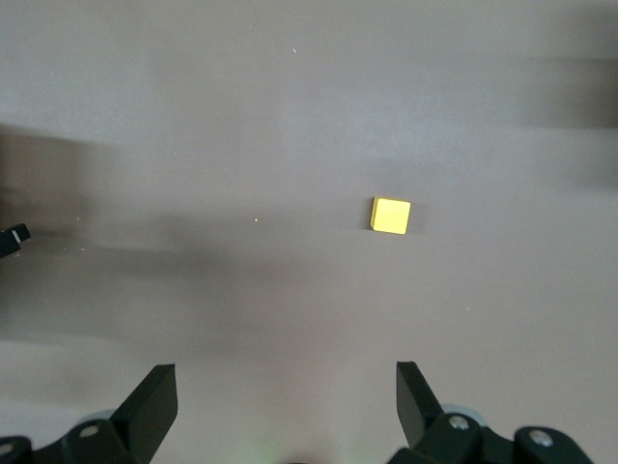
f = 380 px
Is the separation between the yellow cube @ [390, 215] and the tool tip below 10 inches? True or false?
False.
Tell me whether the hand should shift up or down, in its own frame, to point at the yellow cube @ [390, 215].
Up.
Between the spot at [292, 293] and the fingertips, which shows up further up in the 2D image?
The spot at [292, 293].
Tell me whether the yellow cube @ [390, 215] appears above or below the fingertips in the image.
Above.
